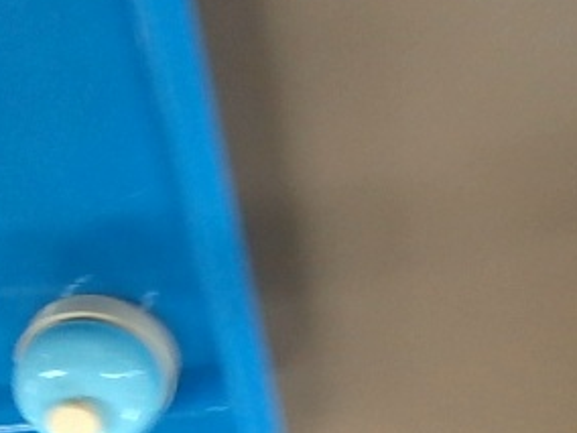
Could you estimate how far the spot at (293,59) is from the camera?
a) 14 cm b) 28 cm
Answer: b
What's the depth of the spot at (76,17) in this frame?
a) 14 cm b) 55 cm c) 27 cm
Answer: c
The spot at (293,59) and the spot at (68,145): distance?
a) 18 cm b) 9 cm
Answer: b
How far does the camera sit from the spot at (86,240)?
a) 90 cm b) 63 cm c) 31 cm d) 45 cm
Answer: c
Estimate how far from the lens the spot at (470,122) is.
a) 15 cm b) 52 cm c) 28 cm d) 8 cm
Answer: c
